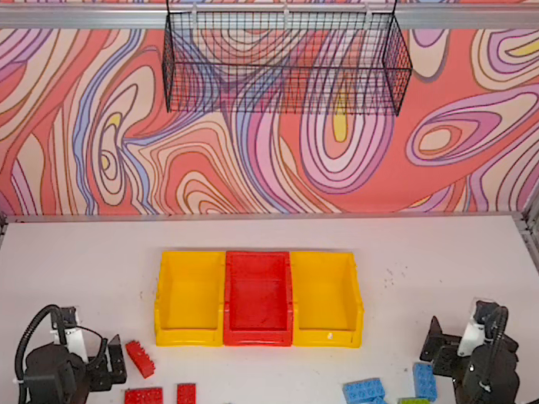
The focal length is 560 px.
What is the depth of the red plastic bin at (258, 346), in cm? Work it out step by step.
Edge pixels: (224, 346), (292, 346)
Real size ~ 12.0 cm
Size in the image = 292 - 224 = 68 px
Depth = focal length * real size / size in the image = 560 * 12.0 / 68 = 98.8 cm
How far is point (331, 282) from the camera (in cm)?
109.3
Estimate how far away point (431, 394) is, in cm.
95.4
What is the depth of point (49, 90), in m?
1.05
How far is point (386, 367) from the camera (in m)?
1.00
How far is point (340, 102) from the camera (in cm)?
109.3
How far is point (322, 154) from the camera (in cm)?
118.0
